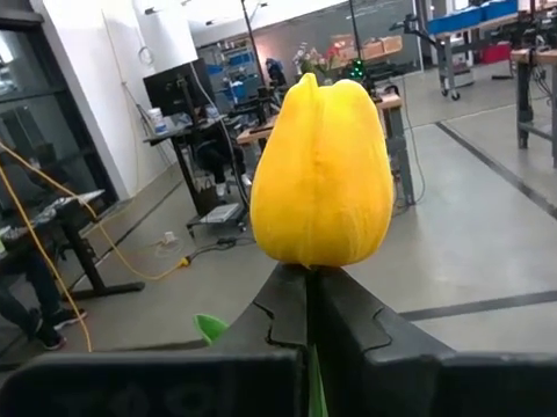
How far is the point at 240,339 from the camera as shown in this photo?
61 mm

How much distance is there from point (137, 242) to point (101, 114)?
217.3 centimetres

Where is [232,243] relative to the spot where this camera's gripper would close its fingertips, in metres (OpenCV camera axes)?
(-0.392, 0.276, 3.036)

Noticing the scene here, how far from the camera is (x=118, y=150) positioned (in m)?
5.145

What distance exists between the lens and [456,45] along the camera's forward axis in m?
5.424

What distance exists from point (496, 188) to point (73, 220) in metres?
3.036

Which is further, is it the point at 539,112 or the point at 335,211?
the point at 539,112

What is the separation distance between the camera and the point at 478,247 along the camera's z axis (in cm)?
217.6

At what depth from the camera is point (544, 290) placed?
1733 mm

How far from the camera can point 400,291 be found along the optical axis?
79.28 inches

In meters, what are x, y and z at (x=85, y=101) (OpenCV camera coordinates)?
(-2.453, -1.363, 4.748)

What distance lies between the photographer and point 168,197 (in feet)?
16.145

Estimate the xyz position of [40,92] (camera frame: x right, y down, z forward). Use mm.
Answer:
(-2842, -1390, 4443)

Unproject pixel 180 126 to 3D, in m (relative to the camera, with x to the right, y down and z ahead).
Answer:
(-0.795, -0.664, 3.053)

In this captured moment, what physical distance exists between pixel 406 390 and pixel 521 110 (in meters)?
3.808

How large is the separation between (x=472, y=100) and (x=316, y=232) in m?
5.774

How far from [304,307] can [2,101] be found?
506.6 centimetres

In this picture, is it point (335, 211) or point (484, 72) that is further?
point (484, 72)

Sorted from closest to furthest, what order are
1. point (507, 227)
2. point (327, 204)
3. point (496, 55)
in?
1. point (327, 204)
2. point (507, 227)
3. point (496, 55)

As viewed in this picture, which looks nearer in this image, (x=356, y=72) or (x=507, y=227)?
(x=507, y=227)

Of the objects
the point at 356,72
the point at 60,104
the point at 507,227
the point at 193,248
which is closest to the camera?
the point at 507,227

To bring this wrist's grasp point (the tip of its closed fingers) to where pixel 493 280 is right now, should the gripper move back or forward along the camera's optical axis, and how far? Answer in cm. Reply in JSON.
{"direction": "forward", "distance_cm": 178.2}

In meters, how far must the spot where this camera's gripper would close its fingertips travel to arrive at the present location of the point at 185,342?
2.202

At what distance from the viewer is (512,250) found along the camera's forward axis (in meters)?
2.060

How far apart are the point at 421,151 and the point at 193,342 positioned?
9.763 feet

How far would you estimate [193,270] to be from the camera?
9.518ft

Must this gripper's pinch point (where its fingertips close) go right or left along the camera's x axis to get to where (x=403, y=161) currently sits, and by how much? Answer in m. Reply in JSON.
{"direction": "right", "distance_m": 0.939}
